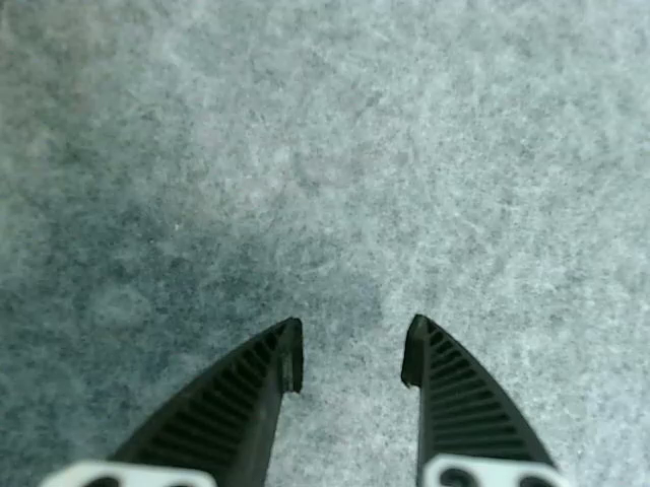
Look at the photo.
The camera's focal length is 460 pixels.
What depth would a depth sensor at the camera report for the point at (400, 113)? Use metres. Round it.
0.15 metres from the camera.
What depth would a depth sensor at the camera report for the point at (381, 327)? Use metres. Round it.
0.14 metres from the camera.
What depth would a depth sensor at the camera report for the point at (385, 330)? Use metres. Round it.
0.14 metres from the camera.
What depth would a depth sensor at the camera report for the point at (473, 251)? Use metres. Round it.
0.15 metres from the camera.
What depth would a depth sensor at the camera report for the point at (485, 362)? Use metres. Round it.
0.14 metres from the camera.
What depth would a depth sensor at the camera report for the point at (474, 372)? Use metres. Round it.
0.10 metres from the camera.
